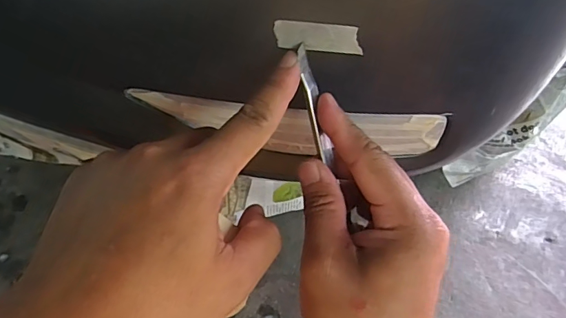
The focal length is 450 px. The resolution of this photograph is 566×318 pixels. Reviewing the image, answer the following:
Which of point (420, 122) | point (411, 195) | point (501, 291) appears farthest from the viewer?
point (501, 291)

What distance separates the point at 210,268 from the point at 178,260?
1.6 cm

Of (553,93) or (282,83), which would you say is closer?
(282,83)

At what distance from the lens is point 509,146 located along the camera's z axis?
0.726 meters

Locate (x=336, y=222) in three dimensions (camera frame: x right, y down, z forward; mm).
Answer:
(29, 34, 244)

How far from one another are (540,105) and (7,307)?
0.715 m

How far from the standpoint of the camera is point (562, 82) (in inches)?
25.65

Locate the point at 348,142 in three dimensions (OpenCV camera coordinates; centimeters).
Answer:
(3.5, -0.9, 24.0)

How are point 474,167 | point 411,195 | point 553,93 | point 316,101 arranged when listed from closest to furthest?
point 411,195 < point 316,101 < point 553,93 < point 474,167

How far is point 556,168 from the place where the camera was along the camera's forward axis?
3.821 feet

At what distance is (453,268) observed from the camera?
98.1cm

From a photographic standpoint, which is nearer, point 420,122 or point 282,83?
point 282,83

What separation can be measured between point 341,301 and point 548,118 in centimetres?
65.3

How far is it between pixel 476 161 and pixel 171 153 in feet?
2.281

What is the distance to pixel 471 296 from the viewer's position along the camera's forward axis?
923mm

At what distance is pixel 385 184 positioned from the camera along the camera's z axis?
22.9cm

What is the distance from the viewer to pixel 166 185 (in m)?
0.200

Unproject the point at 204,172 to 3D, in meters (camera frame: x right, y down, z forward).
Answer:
(-0.035, 0.006, 0.204)

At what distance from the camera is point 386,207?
0.227 meters

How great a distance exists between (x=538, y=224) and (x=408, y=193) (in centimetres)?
98.2

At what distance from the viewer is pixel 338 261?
227 millimetres

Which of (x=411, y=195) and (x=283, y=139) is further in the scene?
(x=283, y=139)

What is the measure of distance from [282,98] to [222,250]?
8.4 cm
